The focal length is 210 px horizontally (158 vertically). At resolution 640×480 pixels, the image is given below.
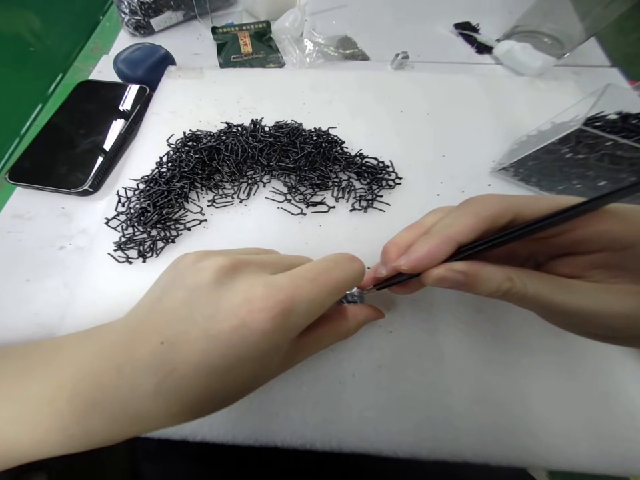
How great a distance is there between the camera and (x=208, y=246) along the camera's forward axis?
0.130 meters

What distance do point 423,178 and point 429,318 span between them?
5.23 inches

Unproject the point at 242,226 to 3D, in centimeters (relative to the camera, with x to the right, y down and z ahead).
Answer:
(-5.5, -1.3, 14.2)

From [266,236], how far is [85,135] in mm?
213

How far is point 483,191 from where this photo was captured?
0.196 m

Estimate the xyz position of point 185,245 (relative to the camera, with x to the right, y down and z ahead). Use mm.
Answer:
(-90, 5, 126)

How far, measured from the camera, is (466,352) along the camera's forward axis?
145 millimetres

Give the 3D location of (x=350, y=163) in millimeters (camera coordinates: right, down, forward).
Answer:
(21, -79, 176)

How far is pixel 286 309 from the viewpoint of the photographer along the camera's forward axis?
62mm

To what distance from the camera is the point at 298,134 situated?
6.60 inches

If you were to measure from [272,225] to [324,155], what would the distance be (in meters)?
0.085

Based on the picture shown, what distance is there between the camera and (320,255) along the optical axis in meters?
0.147

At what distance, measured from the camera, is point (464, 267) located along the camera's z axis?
4.13 inches

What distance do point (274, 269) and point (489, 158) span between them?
222 millimetres

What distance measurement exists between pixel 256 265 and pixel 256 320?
0.027 m

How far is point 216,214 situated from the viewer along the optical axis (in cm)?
14.0

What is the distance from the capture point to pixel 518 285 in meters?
0.105

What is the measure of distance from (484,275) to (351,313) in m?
0.060
